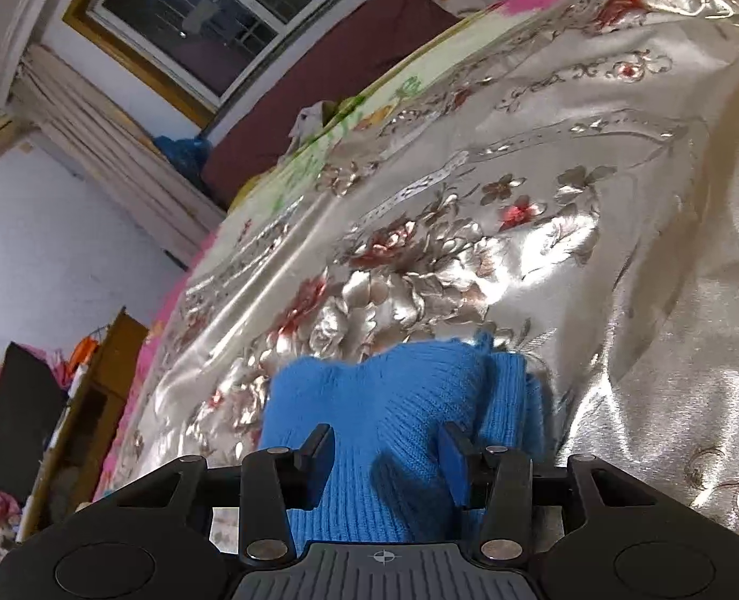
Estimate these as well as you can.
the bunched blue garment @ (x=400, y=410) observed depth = 0.151 metres
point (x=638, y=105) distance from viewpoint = 0.243 metres
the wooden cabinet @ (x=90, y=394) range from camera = 1.271 metres
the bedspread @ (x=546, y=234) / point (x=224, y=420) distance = 0.382 metres
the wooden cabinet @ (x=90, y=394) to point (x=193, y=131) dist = 1.620 metres
